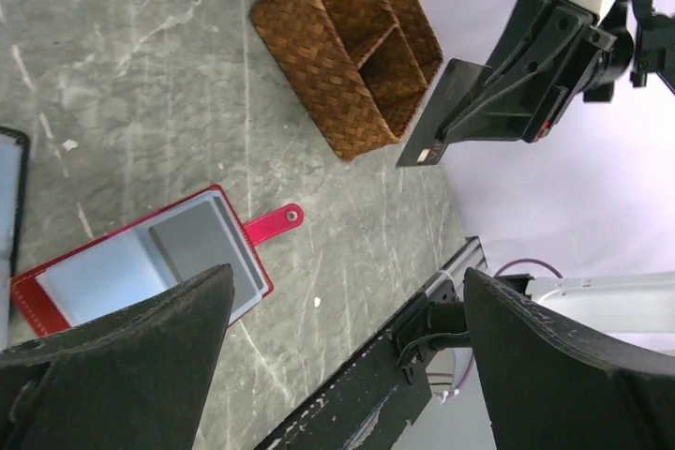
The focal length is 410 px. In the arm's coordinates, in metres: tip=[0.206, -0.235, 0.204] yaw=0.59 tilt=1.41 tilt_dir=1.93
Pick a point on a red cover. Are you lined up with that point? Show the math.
Red cover: pixel (283, 219)
Spot straight below the gripper: (109, 322)
Offset right in the picture ~ 0.108 m
Offset up in the picture ~ 0.102 m
Picture right, in the arm's axes = (cos(yaw), sin(yaw)) = (cos(0.59), sin(0.59)) = (0.831, 0.556)
Picture up, in the arm's axes = (-sin(yaw), cos(yaw)) = (-0.556, 0.831)
Move = offset right * picture right + offset up * picture up = 0.108 * (0.831, 0.556) + 0.102 * (-0.556, 0.831) = (0.033, 0.145) m
Goal = tip + move = (0.206, -0.235) + (0.033, 0.145) = (0.239, -0.090) m
Distance to move = sqrt(0.033**2 + 0.145**2) = 0.149 m
Lined up (within 0.02 m)? 0.149 >= 0.02, so no
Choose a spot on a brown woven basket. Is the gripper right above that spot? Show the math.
Brown woven basket: pixel (363, 56)
Spot straight below the gripper: (109, 322)
Offset right in the picture ~ 0.150 m
Offset up in the picture ~ 0.296 m
Picture right, in the arm's axes = (cos(yaw), sin(yaw)) = (cos(0.59), sin(0.59)) = (0.831, 0.556)
Picture up, in the arm's axes = (-sin(yaw), cos(yaw)) = (-0.556, 0.831)
Move = offset right * picture right + offset up * picture up = 0.150 * (0.831, 0.556) + 0.296 * (-0.556, 0.831) = (-0.040, 0.329) m
Goal = tip + move = (0.206, -0.235) + (-0.040, 0.329) = (0.166, 0.094) m
Distance to move = sqrt((-0.040)**2 + 0.329**2) = 0.331 m
Lined up (within 0.02 m)? 0.331 >= 0.02, so no
